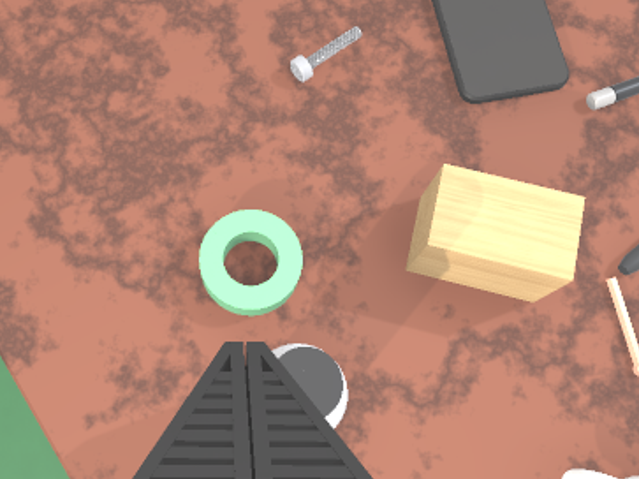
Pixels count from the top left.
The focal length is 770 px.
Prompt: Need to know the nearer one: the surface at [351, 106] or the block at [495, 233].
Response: The block at [495, 233].

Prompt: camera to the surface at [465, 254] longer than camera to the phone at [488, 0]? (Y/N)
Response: N.

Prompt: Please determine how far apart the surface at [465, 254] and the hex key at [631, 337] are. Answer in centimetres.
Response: 12.2 cm.

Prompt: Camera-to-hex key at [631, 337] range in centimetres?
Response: 46.0 cm.

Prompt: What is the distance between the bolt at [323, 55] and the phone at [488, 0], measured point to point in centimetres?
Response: 11.6 cm.

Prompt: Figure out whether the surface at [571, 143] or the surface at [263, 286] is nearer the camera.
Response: The surface at [263, 286].

